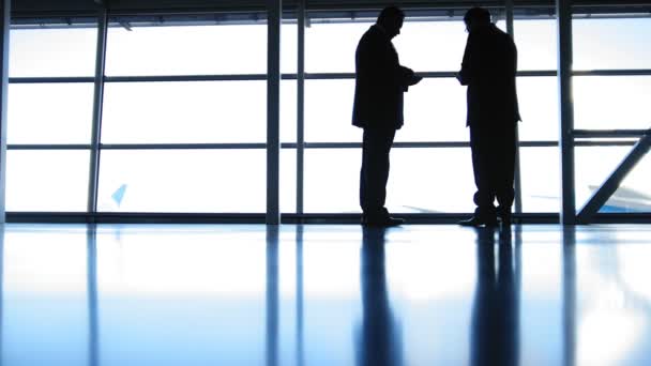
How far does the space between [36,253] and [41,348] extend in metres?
1.28

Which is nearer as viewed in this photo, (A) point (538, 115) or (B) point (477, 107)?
(B) point (477, 107)

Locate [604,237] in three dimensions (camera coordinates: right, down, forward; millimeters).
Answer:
(1263, 245, 2535)

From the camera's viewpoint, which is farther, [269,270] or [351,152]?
[351,152]

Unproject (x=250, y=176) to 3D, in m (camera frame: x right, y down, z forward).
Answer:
(-0.89, -0.08, 6.63)

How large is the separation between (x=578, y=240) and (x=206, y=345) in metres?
2.17

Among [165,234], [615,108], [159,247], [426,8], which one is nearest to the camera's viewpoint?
[159,247]

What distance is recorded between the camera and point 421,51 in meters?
7.02

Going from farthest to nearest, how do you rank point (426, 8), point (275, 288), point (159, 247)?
1. point (426, 8)
2. point (159, 247)
3. point (275, 288)

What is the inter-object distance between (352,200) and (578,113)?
2.78 m

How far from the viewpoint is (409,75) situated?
3.39 meters

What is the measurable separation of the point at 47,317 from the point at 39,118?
7.49 m

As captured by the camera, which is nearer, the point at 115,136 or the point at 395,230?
the point at 395,230

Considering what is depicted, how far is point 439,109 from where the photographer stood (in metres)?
6.91

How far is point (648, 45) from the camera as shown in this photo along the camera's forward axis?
6609 mm

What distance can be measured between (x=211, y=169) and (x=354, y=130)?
1811mm

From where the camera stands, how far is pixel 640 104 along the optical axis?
19.7 feet

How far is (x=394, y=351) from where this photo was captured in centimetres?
39

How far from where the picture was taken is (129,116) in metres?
7.03

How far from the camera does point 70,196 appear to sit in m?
7.08

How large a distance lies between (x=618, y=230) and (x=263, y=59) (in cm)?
498

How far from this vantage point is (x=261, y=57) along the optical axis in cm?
717

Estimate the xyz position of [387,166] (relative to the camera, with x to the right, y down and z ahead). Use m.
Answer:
(0.38, -0.10, 3.42)
